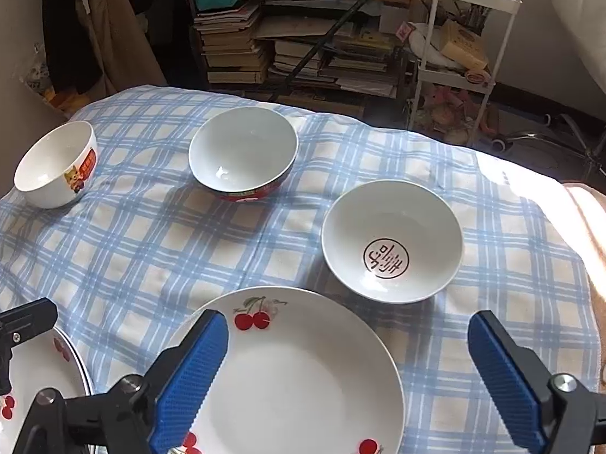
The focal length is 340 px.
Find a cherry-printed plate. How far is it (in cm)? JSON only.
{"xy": [296, 432], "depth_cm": 21.7}
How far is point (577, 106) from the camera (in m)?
1.077
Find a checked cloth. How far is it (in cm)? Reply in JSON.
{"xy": [145, 247], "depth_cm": 29.3}
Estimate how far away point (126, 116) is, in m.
0.426
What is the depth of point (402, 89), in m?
0.997
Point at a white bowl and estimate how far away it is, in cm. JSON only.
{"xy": [393, 243], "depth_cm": 30.9}
